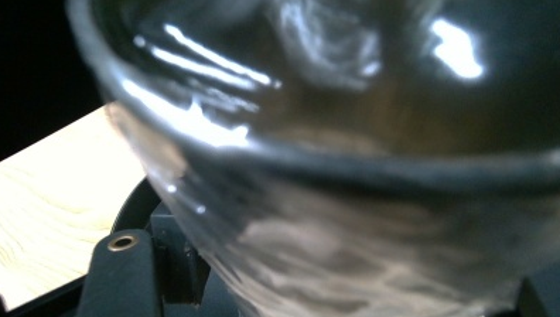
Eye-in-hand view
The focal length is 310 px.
How far is pixel (54, 205) from where the picture was taken? (Unit: centimetres)
Answer:
around 34.6 cm
How far is pixel (88, 190) from me, looking through this camera? (Unit: centimetres)
Answer:
around 36.0 cm
Can you see whether pixel (77, 184) or pixel (4, 258) is farther from the camera?
Answer:
pixel (77, 184)
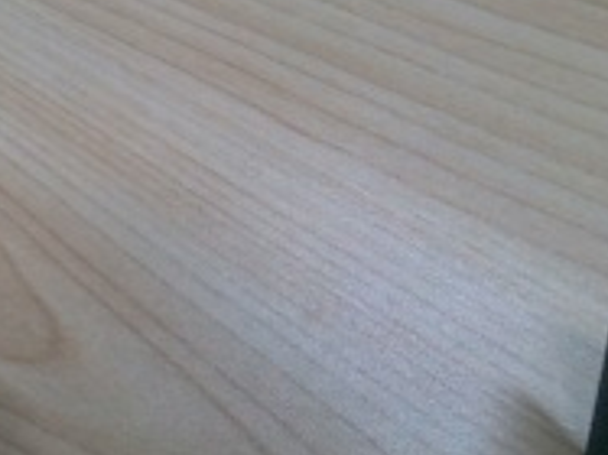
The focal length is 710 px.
How far is pixel (264, 37) from where the picture was taken? (Unit: centimetres)
Answer:
around 13.5 cm
How far is pixel (290, 264) from me, looking through this camera? (Unit: centimetres)
Answer:
around 11.0 cm
Can you see whether pixel (14, 420) or pixel (180, 193) is farther from the camera?
Answer:
pixel (180, 193)
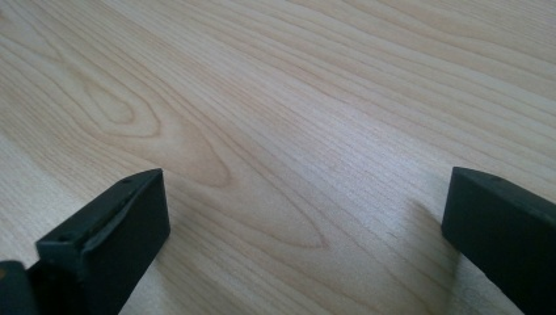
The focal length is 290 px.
How far is pixel (424, 202) from where the picture was taken? (Unit: centimetres)
Answer:
around 9.9 cm
How far is pixel (75, 179) from me, looking through this camera? (Unit: centimetres)
Answer:
around 10.4 cm
Can you see whether pixel (401, 137) or pixel (303, 265) is farther from the camera?
Answer:
pixel (401, 137)
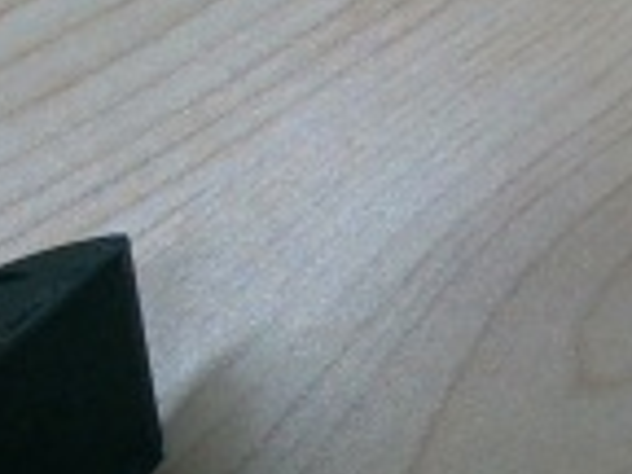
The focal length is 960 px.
How far is pixel (2, 107) from where the picture was taken? (Unit: centimetres)
Answer:
around 13.1 cm
How far is pixel (625, 423) from me, looking through this camera? (Unit: centimetres)
Answer:
around 9.7 cm
Can you see whether pixel (559, 313) or pixel (32, 164) is farther from the camera?
Answer:
pixel (32, 164)
